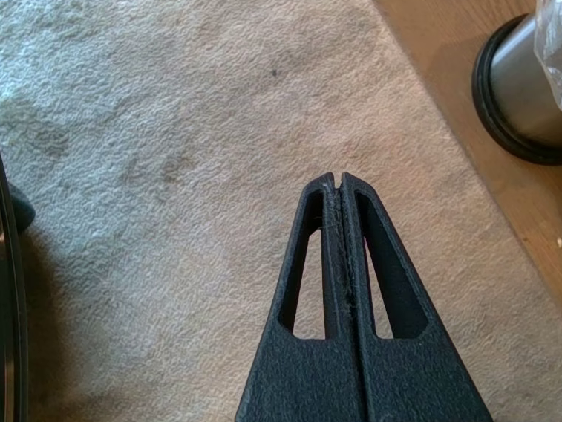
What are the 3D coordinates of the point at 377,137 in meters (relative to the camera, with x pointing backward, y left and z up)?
(-0.695, -0.139, 0.103)

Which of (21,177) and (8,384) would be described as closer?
(8,384)

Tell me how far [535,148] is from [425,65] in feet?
0.650

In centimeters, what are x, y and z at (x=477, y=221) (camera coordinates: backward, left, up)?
(-67.8, -27.9, -1.6)

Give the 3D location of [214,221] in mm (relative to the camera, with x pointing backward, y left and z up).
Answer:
(-675, 89, -16)

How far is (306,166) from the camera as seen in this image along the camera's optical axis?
2.252ft

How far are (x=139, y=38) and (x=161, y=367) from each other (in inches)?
18.24

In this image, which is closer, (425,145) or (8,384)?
(8,384)

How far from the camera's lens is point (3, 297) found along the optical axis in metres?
0.232

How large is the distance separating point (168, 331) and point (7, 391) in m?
0.436

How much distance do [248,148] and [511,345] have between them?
45.2 cm

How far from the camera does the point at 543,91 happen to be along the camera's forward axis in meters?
0.585

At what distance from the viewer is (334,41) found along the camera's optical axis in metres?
0.715

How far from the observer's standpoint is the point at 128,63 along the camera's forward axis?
0.708 meters

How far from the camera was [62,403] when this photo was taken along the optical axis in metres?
0.641

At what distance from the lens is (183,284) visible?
663 millimetres

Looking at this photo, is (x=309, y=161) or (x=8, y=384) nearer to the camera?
(x=8, y=384)

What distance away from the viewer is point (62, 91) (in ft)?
2.300

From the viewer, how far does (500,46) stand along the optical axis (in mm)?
680

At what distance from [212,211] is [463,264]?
0.356 meters

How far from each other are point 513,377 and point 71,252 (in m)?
0.624
